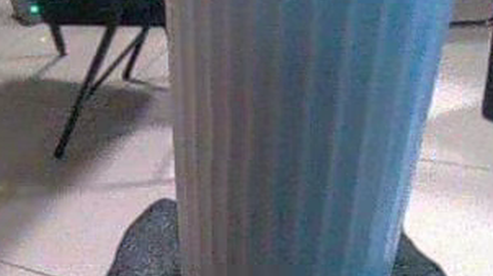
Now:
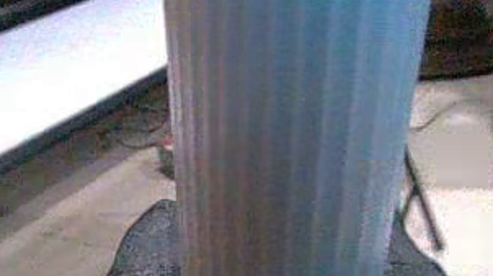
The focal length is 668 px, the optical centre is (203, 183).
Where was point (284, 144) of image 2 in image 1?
moved
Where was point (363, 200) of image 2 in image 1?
on the gripper
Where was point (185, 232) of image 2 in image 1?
on the gripper
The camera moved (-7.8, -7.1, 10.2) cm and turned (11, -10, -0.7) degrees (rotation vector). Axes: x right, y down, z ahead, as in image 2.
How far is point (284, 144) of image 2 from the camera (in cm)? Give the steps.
Same point in image 1: it moved, so can't triangulate
Depth ≈ 5.5 cm
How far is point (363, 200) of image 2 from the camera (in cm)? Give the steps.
Same point in image 1: it moves with the camera, so can't triangulate
Depth ≈ 5.9 cm
